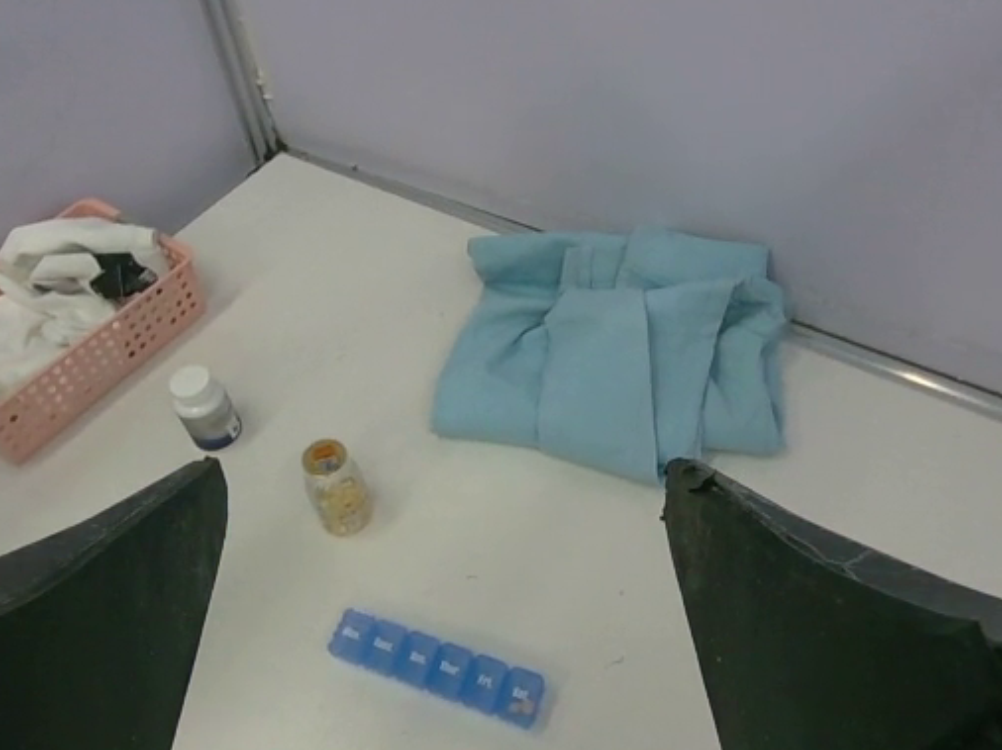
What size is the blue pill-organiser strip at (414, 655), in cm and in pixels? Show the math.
Actual span ≈ 16.9 cm
Edges: (337, 627), (539, 703)
Span in the image = √((539 − 337)² + (703 − 627)²) = 216 px
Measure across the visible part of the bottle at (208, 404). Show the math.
Actual span ≈ 4.7 cm
Edges: (181, 418), (227, 395)
Span in the image = √((227 − 181)² + (418 − 395)²) = 51 px
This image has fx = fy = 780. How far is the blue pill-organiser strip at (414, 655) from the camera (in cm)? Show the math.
Depth = focal length × actual span ÷ span in the image = 780 × 16.9 ÷ 216 = 61.0 cm
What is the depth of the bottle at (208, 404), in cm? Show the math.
Depth = focal length × actual span ÷ span in the image = 780 × 4.7 ÷ 51 = 71.9 cm
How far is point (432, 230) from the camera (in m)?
0.96
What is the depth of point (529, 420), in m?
0.72
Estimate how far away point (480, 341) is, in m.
0.77
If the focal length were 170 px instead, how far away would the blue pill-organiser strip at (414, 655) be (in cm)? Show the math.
Depth = focal length × actual span ÷ span in the image = 170 × 16.9 ÷ 216 = 13.3 cm
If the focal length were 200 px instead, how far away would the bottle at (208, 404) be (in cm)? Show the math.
Depth = focal length × actual span ÷ span in the image = 200 × 4.7 ÷ 51 = 18.4 cm
